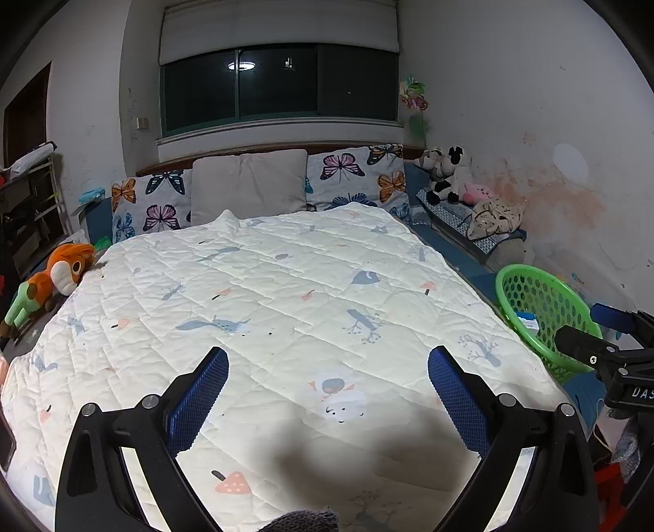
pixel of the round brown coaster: Not in this picture
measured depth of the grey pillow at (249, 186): 108.5 cm
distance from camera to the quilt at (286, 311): 31.7 cm
